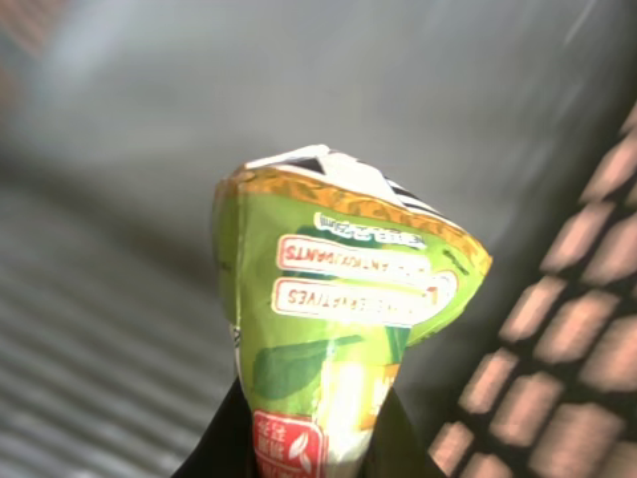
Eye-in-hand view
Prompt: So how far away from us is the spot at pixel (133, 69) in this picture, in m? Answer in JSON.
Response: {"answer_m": 0.199}

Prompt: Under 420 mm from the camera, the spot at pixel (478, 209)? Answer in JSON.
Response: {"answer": true}

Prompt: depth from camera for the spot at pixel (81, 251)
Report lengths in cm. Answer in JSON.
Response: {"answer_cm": 19.9}

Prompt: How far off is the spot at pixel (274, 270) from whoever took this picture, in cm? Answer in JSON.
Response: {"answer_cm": 6.0}

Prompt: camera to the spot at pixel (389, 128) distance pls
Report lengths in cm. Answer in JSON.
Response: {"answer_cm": 21.4}

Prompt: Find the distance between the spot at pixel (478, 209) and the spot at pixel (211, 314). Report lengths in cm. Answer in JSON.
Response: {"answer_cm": 14.1}

